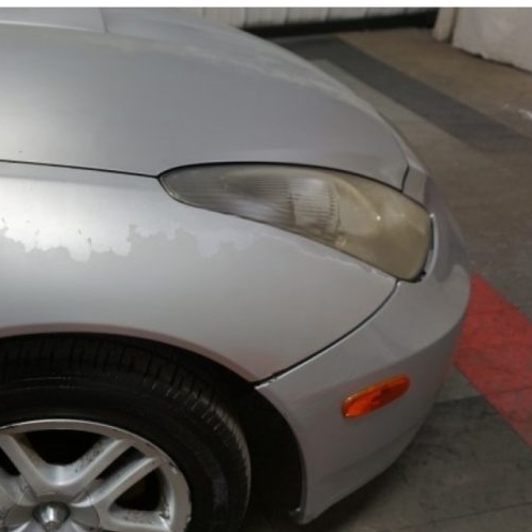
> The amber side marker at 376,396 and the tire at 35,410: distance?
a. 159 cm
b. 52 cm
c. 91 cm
b
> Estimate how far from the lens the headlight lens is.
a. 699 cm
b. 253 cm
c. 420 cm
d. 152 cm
d
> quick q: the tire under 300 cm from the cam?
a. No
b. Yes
b
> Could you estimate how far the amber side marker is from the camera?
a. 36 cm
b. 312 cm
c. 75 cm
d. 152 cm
d
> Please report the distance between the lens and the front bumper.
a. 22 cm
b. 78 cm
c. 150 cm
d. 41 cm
c
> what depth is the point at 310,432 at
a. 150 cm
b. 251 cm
a
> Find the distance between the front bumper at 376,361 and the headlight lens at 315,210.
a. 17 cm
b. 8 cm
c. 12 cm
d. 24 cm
d
